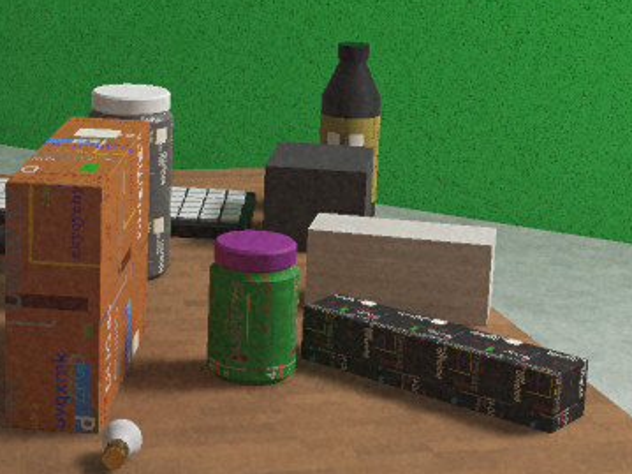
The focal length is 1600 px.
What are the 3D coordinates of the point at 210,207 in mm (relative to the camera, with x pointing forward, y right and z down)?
(1469, -97, -27)

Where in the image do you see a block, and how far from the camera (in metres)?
[404, 265], 1.226 metres

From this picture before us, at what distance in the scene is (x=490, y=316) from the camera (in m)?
1.254

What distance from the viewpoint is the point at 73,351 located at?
97.0 centimetres

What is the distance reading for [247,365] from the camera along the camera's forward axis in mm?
1070

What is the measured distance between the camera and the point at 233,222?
1430 mm

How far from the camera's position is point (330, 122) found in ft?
4.906

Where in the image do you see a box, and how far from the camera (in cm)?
(446, 362), 106.5 cm

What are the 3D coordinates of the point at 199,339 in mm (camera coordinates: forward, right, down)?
(1166, -84, 74)

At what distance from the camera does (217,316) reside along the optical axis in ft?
3.517

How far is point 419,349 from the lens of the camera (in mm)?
1076

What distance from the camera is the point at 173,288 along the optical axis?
128.2 centimetres
